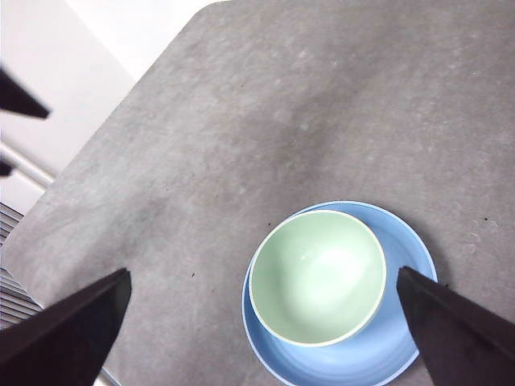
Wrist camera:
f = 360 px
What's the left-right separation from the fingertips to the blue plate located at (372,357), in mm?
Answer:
I'd say 99 millimeters to the right.
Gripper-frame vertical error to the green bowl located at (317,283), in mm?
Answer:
You'd move 165 millimeters down.
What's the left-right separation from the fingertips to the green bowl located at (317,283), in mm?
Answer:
I'd say 58 millimeters to the right.
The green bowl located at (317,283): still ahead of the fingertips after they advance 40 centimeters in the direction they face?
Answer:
Nope
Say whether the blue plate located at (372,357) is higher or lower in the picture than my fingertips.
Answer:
The blue plate located at (372,357) is lower in the picture.
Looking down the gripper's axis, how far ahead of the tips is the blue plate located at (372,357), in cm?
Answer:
The blue plate located at (372,357): 15.2 centimeters.
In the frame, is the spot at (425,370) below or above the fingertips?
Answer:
In the frame, the spot at (425,370) is below the fingertips.
